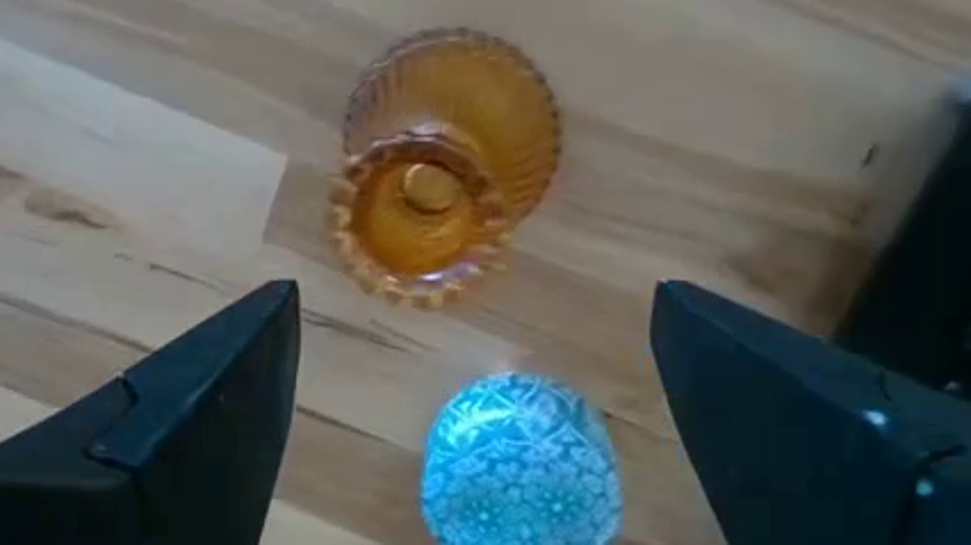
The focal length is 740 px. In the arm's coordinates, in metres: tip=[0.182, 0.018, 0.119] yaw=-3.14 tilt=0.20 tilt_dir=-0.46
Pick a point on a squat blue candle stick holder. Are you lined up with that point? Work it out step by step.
Squat blue candle stick holder: pixel (520, 477)
Spot straight below the gripper: (508, 214)
Error right in the picture ≈ 0.005 m
Error up in the picture ≈ -0.098 m
Picture right, in the arm's axes = (cos(yaw), sin(yaw)) = (cos(-3.14), sin(-3.14)) = (-1.000, -0.002)
Picture up, in the arm's axes = (-sin(yaw), cos(yaw)) = (0.002, -1.000)
Move = error right · picture right + error up · picture up = 0.005 · (-1.000, -0.002) + (-0.098) · (0.002, -1.000) = (-0.005, 0.098) m
New position = tip + move = (0.182, 0.018) + (-0.005, 0.098) = (0.177, 0.116) m
Distance to move = √((-0.005)² + 0.098²) = 0.098 m
Lined up (within 0.02 m)? 0.098 ≥ 0.02, so no
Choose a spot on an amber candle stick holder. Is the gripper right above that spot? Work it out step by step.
Amber candle stick holder: pixel (454, 135)
Spot straight below the gripper: (508, 214)
Error right in the picture ≈ -0.012 m
Error up in the picture ≈ 0.016 m
Picture right, in the arm's axes = (cos(yaw), sin(yaw)) = (cos(-3.14), sin(-3.14)) = (-1.000, -0.002)
Picture up, in the arm's axes = (-sin(yaw), cos(yaw)) = (0.002, -1.000)
Move = error right · picture right + error up · picture up = -0.012 · (-1.000, -0.002) + 0.016 · (0.002, -1.000) = (0.012, -0.016) m
New position = tip + move = (0.182, 0.018) + (0.012, -0.016) = (0.194, 0.002) m
Distance to move = √(0.012² + (-0.016)²) = 0.02000 m
Lined up (within 0.02 m)? 0.02000 ≥ 0.02, so no
